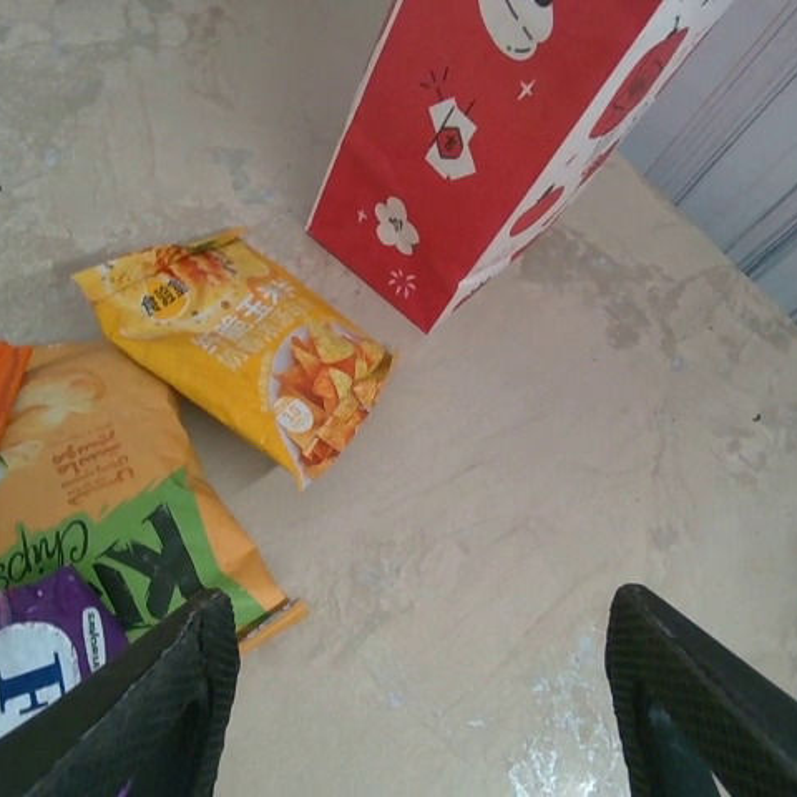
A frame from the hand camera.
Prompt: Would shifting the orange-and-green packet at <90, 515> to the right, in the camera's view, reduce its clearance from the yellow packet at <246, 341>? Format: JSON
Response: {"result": "yes"}

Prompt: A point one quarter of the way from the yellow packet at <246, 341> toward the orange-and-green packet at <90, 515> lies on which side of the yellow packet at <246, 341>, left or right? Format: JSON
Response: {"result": "left"}

